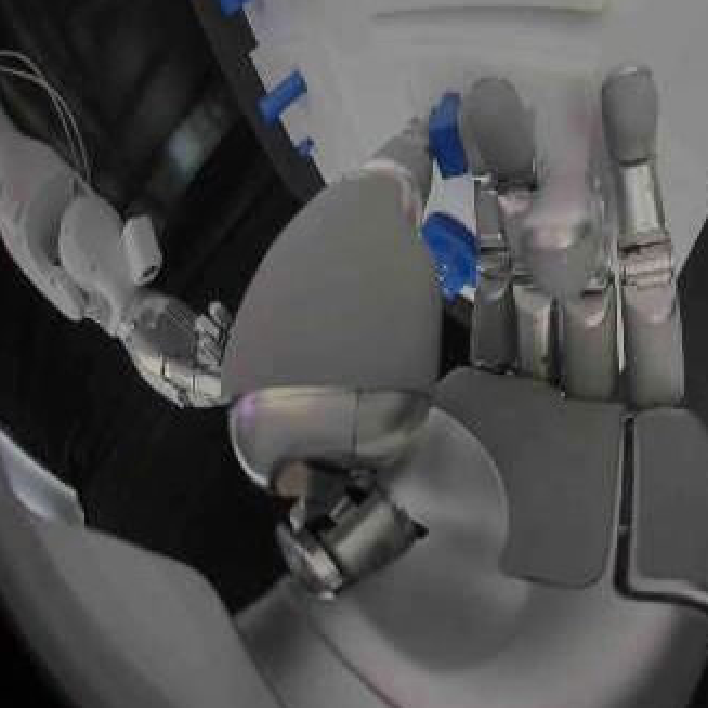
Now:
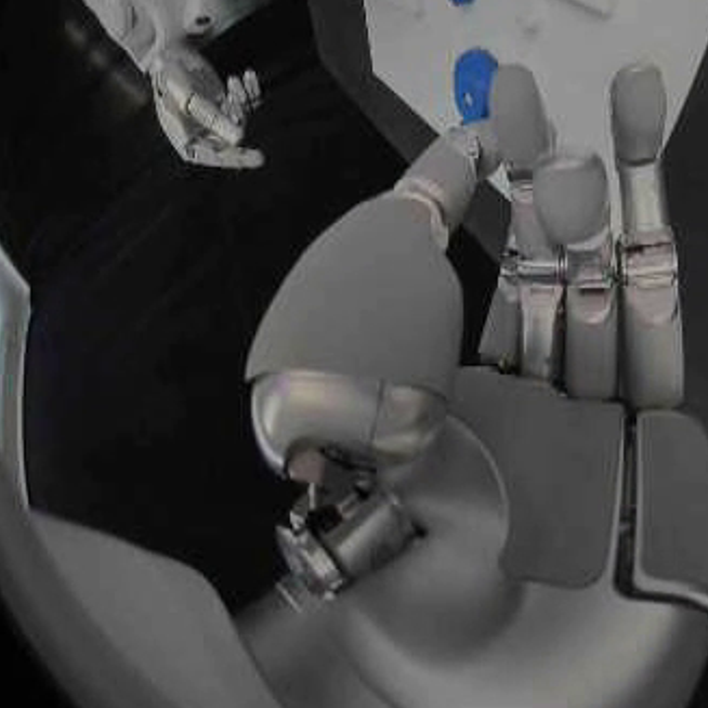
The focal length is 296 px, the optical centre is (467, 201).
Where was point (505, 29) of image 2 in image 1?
[465, 204]
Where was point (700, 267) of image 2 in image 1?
out of view
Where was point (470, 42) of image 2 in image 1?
[431, 210]
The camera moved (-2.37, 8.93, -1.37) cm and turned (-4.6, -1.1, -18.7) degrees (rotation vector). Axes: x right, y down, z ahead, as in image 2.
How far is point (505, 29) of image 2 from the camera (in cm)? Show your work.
Same point in image 1: (465, 204)
Lens distortion: too large to triangulate
Estimated depth: about 20.6 cm
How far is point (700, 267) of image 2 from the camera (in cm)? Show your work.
Same point in image 1: out of view, so can't triangulate
Estimated depth: about 16.1 cm
